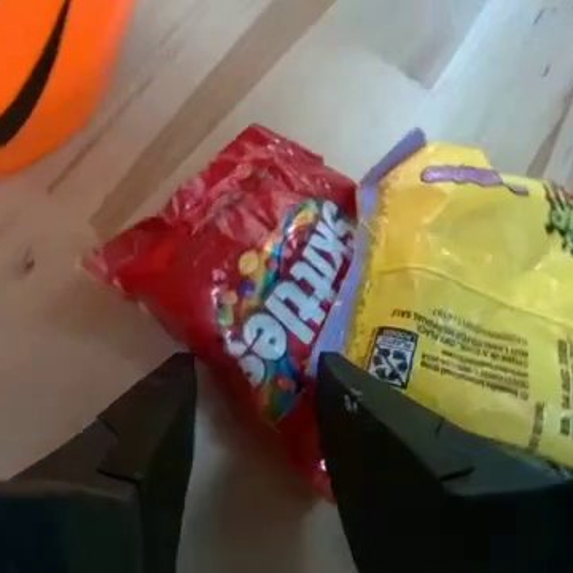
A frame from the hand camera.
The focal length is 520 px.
Operator question: how far should I jog the arm left/right and up/down to center on the red packet at pixel 249,287? Measure in metres. Tell me briefly. -> 0.003 metres to the left and 0.019 metres up, roughly.
My fingers need to get to the yellow packet at pixel 505,303. Left or right, up or down, forward or back, by how much each? Measure in metres. Tell me briefly. -> 0.055 metres to the right, 0.014 metres up and 0.010 metres forward, gripper frame.
